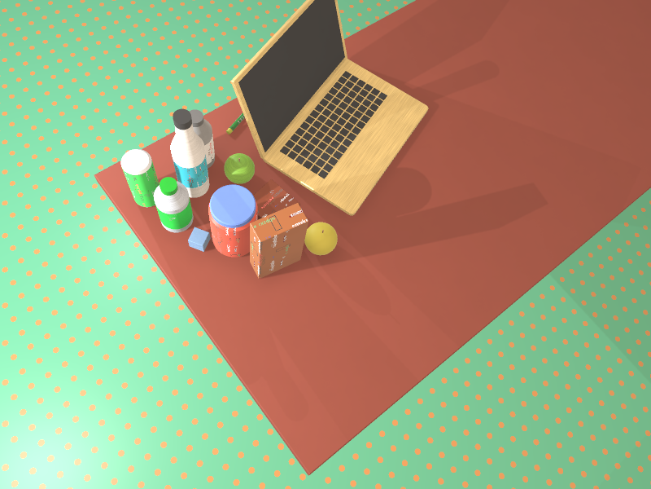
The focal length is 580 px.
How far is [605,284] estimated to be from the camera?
84.83 inches

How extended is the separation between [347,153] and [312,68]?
193 millimetres

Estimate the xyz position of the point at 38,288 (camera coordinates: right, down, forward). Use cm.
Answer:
(-93.6, 14.2, 190.2)

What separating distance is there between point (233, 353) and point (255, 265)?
0.537ft

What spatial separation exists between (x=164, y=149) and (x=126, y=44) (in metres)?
1.36

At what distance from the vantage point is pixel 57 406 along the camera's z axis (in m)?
1.77

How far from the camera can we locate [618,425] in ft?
6.40

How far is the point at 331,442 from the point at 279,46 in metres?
0.73

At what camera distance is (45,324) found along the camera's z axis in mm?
1859

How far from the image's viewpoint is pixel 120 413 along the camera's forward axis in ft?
5.85

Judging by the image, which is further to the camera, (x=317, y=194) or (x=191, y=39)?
(x=191, y=39)

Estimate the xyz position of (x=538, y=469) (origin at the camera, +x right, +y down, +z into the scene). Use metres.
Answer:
(0.680, 0.717, 1.865)

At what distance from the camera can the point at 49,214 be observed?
200.5 centimetres

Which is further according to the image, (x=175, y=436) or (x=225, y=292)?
(x=175, y=436)

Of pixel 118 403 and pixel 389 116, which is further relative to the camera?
pixel 118 403

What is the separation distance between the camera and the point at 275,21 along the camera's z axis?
2.46 m

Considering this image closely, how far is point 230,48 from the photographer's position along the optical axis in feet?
7.80
